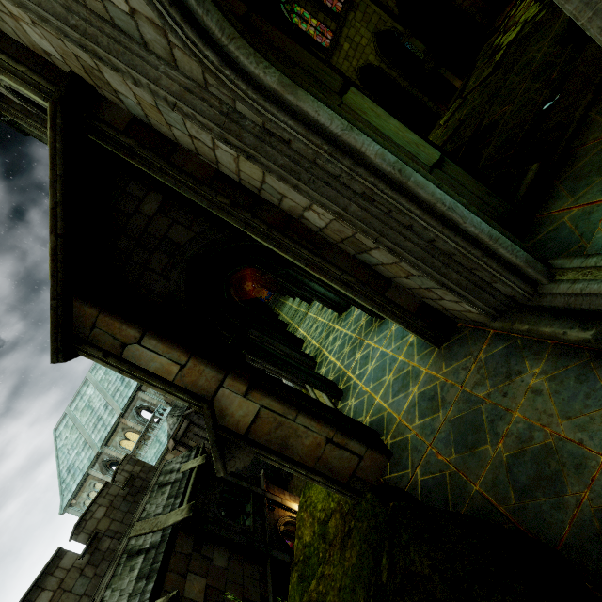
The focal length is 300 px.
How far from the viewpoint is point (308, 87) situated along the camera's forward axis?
3.02 metres

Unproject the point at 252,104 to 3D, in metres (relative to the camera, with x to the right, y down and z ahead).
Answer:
(-0.50, -2.01, 3.08)

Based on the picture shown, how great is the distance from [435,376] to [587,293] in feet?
8.64

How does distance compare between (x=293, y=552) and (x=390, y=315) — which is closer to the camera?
(x=390, y=315)

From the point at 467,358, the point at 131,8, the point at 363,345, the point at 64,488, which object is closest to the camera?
the point at 131,8

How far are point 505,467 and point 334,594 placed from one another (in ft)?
9.09

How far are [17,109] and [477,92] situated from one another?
16.0m

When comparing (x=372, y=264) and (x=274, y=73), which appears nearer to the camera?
(x=274, y=73)

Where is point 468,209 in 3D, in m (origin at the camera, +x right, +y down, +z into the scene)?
(1.91, -1.04, 3.42)

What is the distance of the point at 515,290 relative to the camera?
3760 mm

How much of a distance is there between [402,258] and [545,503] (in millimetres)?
2970

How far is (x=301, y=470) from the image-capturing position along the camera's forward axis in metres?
4.84

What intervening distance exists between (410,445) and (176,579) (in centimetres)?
1119

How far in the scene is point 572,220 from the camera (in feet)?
12.6

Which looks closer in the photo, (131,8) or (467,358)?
(131,8)

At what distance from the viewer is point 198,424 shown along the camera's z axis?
2959 cm

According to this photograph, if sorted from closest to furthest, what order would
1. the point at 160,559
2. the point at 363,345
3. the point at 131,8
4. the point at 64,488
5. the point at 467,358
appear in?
the point at 131,8, the point at 467,358, the point at 363,345, the point at 160,559, the point at 64,488

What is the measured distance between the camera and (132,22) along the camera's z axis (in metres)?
2.88

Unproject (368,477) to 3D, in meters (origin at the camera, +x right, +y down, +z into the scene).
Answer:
(1.15, 3.01, 5.13)

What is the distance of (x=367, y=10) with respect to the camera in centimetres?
1770

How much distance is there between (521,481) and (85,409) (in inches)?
1594

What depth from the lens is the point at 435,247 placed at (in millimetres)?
3854

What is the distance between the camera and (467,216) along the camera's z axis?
330 cm
